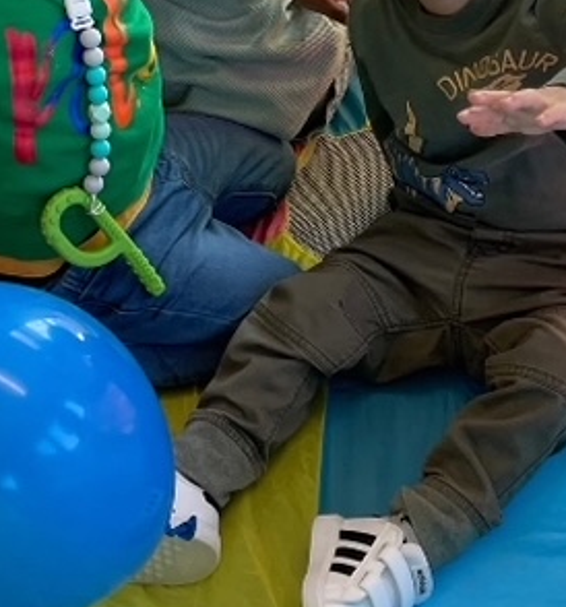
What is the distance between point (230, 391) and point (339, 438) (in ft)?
0.34

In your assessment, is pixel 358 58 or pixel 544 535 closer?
pixel 544 535

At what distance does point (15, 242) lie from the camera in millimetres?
1307

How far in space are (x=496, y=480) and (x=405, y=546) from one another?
107 mm

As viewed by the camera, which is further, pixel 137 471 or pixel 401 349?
pixel 401 349

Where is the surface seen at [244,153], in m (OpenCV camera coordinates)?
(-0.04, -0.15, 1.53)

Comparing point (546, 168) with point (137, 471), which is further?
point (546, 168)

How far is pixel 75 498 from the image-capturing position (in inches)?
38.4

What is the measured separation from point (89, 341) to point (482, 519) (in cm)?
32

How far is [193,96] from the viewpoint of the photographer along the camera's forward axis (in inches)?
60.6

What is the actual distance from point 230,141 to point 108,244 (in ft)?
0.86

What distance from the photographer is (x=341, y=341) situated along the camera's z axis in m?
1.28

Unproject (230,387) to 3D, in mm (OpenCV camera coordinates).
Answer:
(-43, 68, 1256)

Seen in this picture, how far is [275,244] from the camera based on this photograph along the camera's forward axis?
5.04 ft

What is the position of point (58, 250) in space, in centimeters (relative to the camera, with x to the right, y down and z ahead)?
(-19, -4, 127)

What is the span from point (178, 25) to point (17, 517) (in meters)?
0.68

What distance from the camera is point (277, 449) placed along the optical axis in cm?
127

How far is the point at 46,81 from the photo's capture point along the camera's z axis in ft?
3.97

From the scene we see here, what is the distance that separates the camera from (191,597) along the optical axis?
113cm

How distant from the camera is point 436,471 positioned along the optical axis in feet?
3.82

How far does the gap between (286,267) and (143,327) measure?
0.49ft
